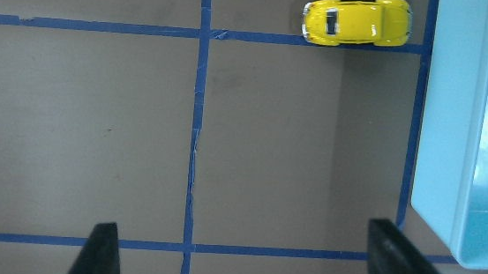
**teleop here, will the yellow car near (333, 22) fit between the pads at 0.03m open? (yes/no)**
no

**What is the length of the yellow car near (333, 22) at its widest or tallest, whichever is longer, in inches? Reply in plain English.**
A ruler laid along the yellow car near (333, 22) would read about 4.1in.

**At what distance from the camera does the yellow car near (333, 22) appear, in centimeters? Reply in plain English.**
The yellow car near (333, 22) has a depth from the camera of 39.7cm.

